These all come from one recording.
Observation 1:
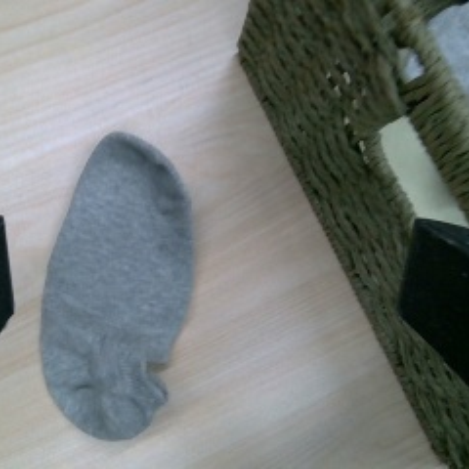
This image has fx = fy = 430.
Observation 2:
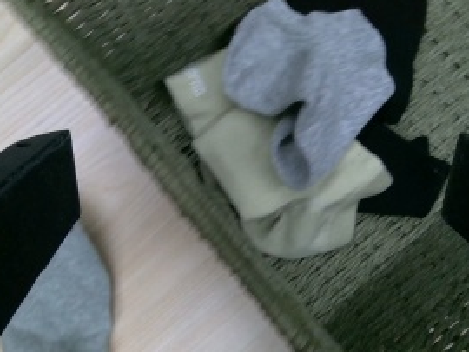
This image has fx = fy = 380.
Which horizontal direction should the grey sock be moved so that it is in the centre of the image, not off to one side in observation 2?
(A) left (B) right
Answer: (A) left
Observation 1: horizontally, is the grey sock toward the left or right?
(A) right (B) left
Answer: (B) left
